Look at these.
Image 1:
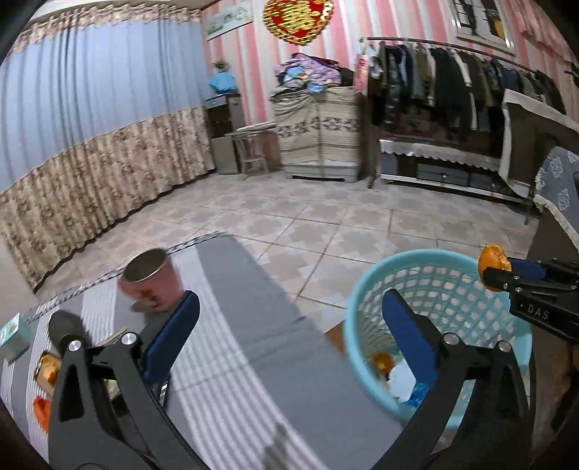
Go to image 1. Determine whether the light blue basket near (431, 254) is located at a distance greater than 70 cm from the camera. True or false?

False

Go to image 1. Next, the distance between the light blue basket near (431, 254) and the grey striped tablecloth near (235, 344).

About 28.5 cm

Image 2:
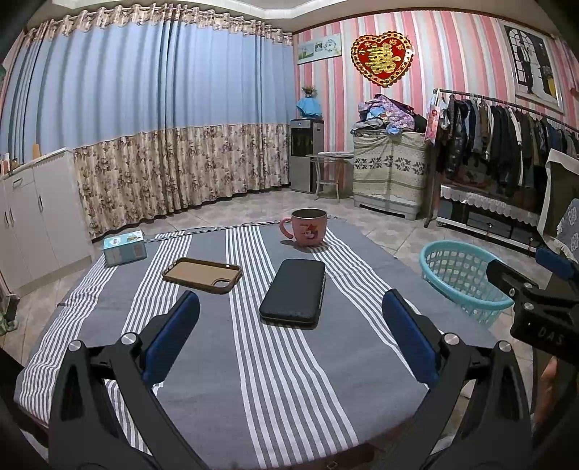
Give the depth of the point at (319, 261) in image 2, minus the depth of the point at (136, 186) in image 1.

-162.2 cm

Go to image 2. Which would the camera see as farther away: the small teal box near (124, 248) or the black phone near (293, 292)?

The small teal box

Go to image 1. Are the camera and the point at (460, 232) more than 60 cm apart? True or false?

True

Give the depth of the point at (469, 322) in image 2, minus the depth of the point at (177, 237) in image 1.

-123.8 cm

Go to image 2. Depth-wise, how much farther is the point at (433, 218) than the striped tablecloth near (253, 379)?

About 183.5 cm

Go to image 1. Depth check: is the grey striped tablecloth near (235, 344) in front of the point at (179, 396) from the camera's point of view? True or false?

False

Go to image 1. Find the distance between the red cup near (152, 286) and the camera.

About 23.1 cm

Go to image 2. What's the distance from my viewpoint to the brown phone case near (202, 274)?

About 38.8 cm

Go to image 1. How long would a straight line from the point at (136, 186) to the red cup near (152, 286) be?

About 242.7 cm

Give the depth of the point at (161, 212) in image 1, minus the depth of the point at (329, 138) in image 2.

-93.9 cm

